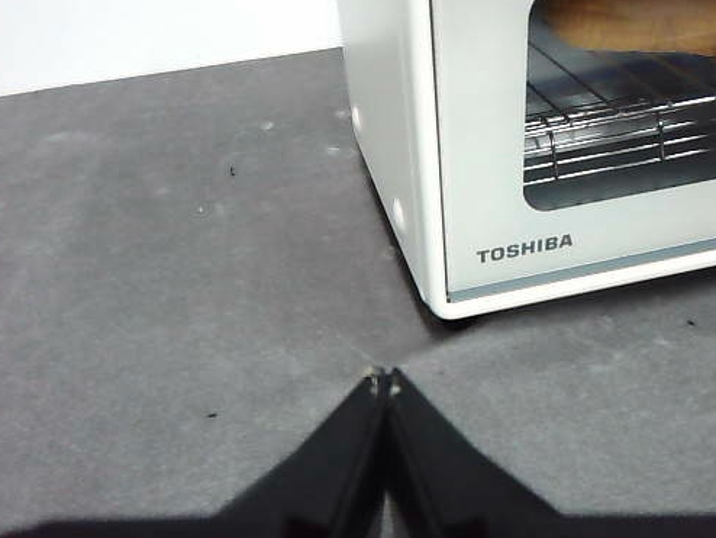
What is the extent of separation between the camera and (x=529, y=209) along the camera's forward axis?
25.6 cm

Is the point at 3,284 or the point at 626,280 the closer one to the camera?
the point at 626,280

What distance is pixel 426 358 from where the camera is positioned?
0.299 metres

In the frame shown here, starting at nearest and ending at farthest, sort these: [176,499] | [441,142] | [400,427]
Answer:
[400,427]
[441,142]
[176,499]

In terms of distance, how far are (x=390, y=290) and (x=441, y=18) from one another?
165 millimetres

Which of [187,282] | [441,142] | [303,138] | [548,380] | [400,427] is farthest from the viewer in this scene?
[303,138]

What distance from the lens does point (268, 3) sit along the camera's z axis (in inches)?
26.57

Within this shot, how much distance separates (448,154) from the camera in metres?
0.236

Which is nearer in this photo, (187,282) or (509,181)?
(509,181)

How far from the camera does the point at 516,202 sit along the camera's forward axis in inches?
9.97

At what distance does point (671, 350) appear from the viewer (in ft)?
0.936

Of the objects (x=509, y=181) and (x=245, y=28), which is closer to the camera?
(x=509, y=181)

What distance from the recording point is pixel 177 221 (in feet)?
1.413

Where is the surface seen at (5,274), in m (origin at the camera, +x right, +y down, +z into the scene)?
(-0.208, 0.003, 0.400)

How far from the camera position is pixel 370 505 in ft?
0.336

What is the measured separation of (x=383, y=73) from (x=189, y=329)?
16.2cm

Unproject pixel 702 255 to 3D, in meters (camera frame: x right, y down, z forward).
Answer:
(0.150, -0.006, 0.282)

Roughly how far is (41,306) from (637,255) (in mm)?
307

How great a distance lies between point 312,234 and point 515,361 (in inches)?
6.21

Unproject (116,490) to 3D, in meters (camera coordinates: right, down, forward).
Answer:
(-0.093, 0.086, 0.261)

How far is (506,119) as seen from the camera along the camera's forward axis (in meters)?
0.232

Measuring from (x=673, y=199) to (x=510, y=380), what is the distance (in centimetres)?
10.1

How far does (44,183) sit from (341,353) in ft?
1.025
